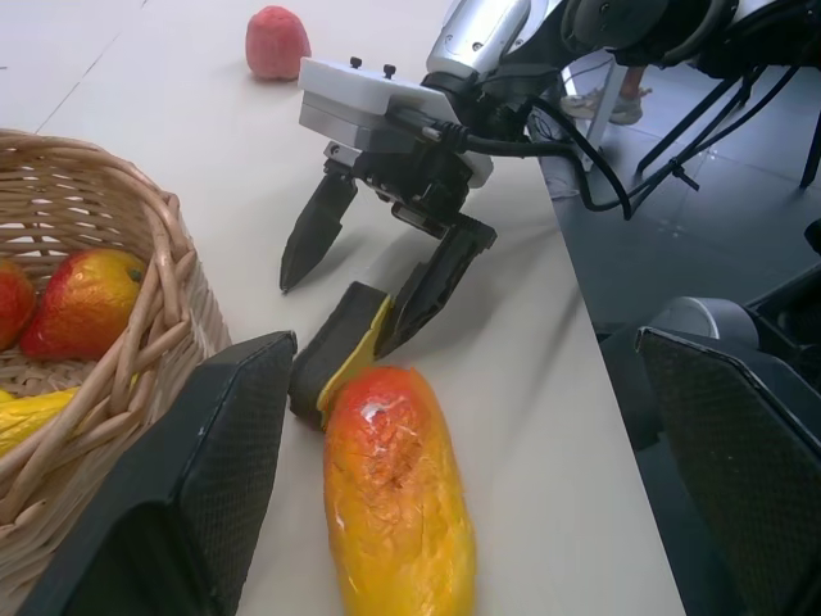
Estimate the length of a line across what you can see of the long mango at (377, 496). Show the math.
Actual size ≈ 5.2 cm
Endpoints: (324, 502), (461, 487)
Size in pixels = √((461 − 324)² + (502 − 487)²) = 138 px
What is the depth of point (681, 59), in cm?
27.3
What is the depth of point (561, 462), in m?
0.224
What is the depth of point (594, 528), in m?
0.207
